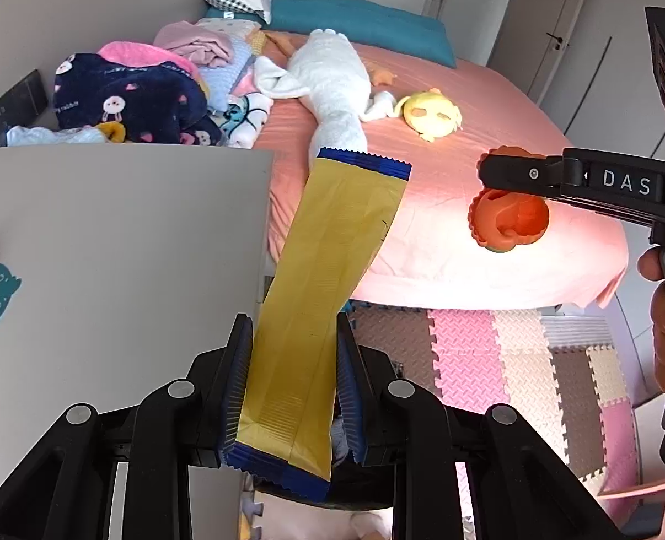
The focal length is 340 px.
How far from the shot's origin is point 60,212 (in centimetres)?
25.0

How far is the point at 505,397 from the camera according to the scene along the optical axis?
1.035 m

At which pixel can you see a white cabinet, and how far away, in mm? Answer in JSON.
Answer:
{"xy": [98, 240], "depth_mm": 245}

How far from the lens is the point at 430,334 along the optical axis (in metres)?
1.130

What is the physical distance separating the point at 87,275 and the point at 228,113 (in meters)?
0.636

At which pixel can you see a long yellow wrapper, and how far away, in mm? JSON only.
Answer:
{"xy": [336, 250], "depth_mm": 132}

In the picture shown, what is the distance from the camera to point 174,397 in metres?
0.072

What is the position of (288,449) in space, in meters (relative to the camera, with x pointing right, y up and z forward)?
(-0.013, -0.059, 0.099)

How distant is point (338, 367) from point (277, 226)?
733 mm

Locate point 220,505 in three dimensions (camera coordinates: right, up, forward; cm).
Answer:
(-6.2, -14.4, 16.2)

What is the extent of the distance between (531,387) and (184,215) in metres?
1.288

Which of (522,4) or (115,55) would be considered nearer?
(115,55)

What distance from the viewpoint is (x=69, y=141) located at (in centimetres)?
35.4

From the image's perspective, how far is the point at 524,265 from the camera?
0.990m

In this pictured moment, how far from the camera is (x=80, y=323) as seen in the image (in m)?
0.201

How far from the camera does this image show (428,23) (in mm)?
1567

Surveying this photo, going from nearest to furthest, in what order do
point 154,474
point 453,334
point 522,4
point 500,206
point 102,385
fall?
point 154,474, point 500,206, point 102,385, point 453,334, point 522,4

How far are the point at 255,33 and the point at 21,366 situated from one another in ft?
5.040

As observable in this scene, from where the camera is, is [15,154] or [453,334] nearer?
[15,154]
